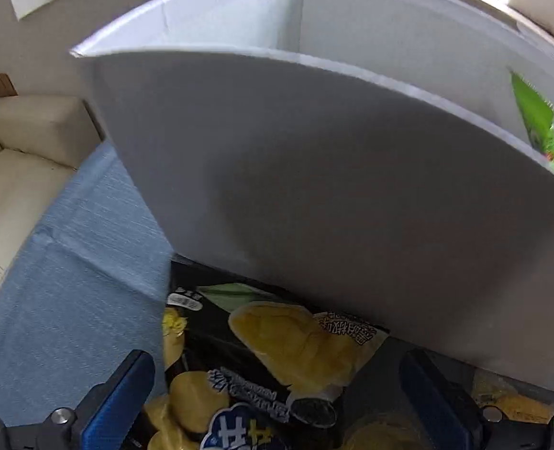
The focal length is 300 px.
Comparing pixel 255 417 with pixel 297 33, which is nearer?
pixel 255 417

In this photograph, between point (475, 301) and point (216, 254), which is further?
point (216, 254)

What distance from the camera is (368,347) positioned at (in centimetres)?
10.8

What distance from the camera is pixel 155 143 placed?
0.253 ft

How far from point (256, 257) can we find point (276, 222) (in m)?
0.032

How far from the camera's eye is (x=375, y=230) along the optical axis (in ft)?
0.232

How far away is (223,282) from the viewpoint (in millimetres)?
121

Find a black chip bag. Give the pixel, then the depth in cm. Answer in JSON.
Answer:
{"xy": [251, 411], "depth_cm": 9.1}

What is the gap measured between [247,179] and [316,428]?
87mm

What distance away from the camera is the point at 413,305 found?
3.70 inches

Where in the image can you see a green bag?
(538,124)

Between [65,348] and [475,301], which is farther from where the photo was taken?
[65,348]

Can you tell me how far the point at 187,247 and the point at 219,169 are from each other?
0.072 metres

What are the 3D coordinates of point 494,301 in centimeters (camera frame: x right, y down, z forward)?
(6.6, 2.0, 6.9)

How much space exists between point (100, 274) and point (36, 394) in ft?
0.287

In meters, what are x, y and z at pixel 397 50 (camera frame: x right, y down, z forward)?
(0.094, -0.143, 0.191)

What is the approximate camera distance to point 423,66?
7.53 inches

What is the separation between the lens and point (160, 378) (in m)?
0.120

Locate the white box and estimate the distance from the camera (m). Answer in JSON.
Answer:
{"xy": [351, 196], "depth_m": 0.065}

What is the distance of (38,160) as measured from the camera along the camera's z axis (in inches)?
23.54
